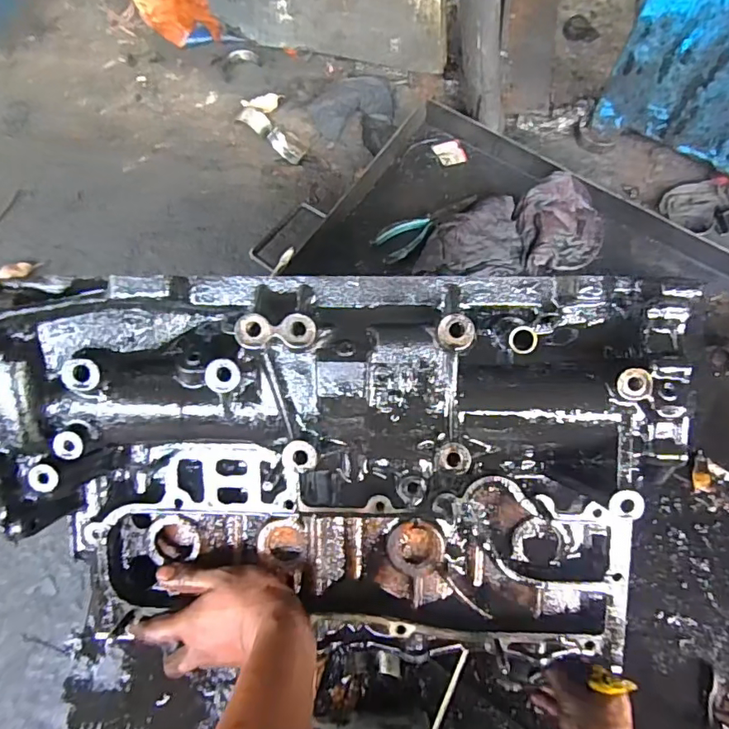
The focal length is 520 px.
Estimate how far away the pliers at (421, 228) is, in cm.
81.1
